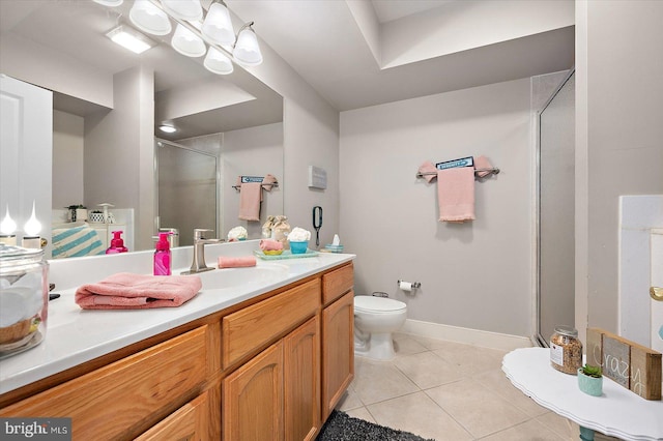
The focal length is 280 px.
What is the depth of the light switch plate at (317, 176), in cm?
242.6
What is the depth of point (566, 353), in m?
0.903
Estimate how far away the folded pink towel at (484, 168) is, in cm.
231.4
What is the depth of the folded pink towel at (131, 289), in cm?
68.7
